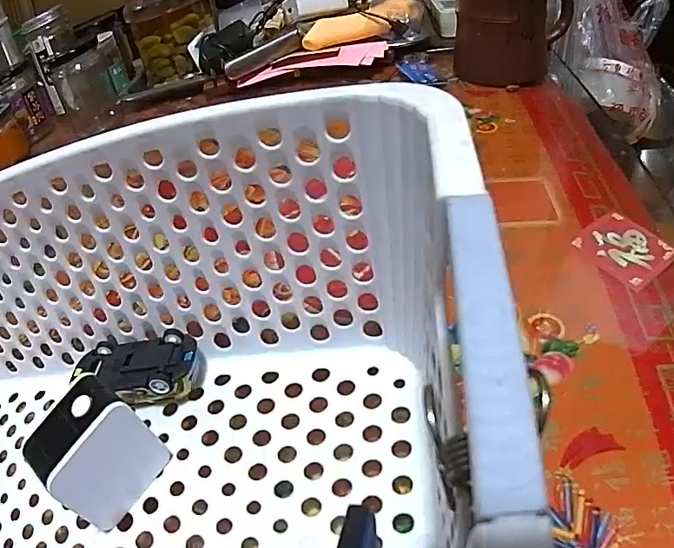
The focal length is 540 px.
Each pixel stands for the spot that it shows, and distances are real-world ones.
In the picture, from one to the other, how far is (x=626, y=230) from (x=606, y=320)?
0.261 feet

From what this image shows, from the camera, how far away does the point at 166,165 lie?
192 mm

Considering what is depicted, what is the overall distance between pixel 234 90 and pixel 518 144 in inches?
11.77

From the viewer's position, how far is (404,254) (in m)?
0.196

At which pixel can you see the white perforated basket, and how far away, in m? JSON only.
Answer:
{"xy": [163, 206], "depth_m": 0.204}

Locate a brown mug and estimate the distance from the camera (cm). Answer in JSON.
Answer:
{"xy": [504, 18], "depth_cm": 41.0}

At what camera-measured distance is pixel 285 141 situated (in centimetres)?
18.1

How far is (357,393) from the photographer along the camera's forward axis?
8.64 inches

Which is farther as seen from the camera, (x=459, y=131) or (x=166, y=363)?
(x=166, y=363)

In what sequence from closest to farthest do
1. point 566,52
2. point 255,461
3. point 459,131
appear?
1. point 459,131
2. point 255,461
3. point 566,52

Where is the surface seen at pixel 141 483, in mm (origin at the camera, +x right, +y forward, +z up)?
(-84, 198, -82)

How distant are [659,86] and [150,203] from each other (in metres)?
0.759

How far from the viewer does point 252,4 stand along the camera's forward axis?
1.776 ft

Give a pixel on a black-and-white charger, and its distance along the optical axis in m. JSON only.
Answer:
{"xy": [100, 451], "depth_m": 0.179}

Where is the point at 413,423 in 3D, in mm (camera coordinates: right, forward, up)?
(30, 203, -59)

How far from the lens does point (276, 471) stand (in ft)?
0.653

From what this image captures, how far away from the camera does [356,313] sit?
0.225 meters

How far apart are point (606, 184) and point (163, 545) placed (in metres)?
0.332

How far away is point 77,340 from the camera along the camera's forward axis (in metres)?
0.255

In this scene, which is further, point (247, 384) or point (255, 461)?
point (247, 384)

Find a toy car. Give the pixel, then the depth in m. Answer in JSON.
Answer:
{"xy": [148, 365], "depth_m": 0.226}
